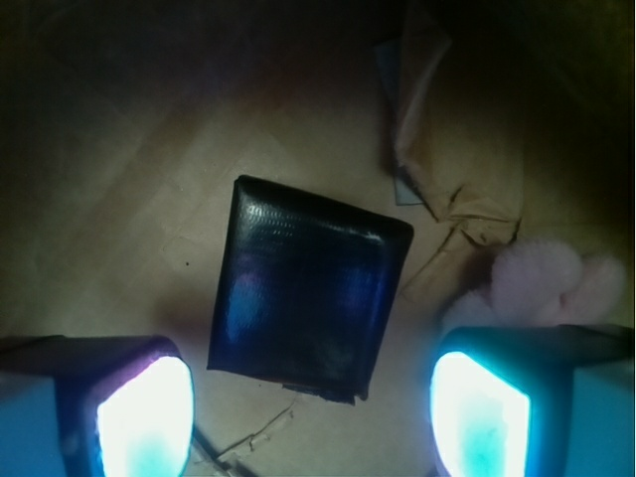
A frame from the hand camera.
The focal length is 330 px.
Tell me how far into the scene pixel [83, 43] sits, measured from the camera. Tell me briefly.
I'd say 9.1cm.

Tell me how far into the scene pixel [208, 344] sits, measured from the camera. Tell me briefly.
I'd say 9.8cm.

Tell me how far into the scene pixel [218, 340] sits, measured from the camera. Tell me briefly.
I'd say 8.7cm.

Tell me how far into the scene pixel [132, 142] sits, measured from the camera. Tell me briefly.
I'd say 9.3cm.

Tell me how far into the scene pixel [470, 293] sits, measured from the camera. Tell me briefly.
I'd say 9.5cm.

